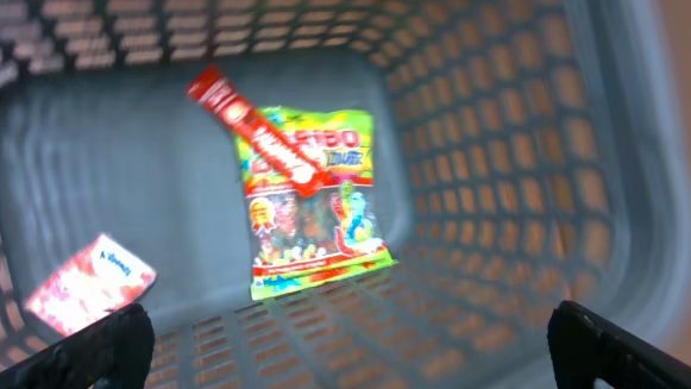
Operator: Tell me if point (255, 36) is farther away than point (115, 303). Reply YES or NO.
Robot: YES
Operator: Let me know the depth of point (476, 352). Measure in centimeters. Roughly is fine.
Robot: 21
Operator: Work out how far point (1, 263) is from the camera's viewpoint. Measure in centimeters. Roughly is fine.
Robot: 29
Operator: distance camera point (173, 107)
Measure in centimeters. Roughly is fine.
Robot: 36
